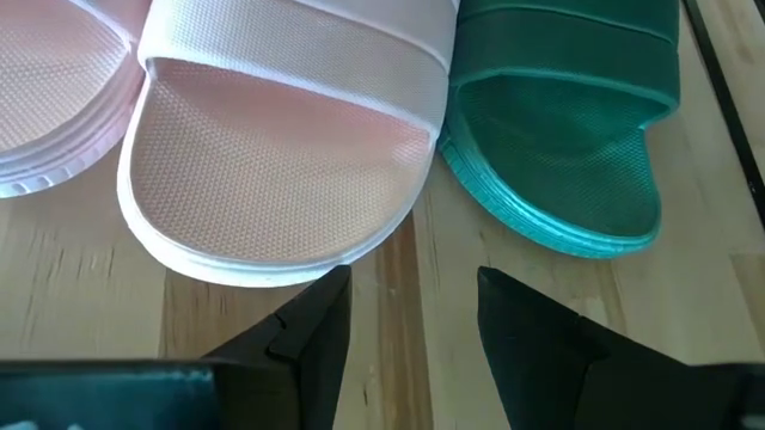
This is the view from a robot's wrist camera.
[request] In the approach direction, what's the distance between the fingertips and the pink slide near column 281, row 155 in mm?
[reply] 27 mm.
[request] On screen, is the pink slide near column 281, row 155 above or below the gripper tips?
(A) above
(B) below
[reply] (A)
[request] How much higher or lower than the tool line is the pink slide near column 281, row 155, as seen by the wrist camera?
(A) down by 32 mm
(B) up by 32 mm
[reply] (B)
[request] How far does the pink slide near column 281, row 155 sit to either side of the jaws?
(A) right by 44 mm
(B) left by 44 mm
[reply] (B)
